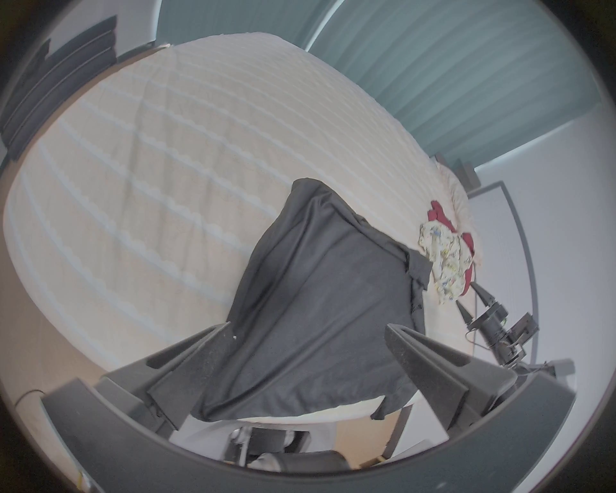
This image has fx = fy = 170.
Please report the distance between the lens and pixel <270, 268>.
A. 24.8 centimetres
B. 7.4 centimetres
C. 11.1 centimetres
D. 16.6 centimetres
A
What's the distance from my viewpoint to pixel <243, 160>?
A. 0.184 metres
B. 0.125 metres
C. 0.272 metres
C
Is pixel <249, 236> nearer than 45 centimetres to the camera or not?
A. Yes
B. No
A
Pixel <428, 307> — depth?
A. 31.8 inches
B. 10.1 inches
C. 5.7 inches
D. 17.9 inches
D
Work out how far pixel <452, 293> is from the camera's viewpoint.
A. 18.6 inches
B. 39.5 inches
A
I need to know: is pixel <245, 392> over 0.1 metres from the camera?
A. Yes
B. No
A
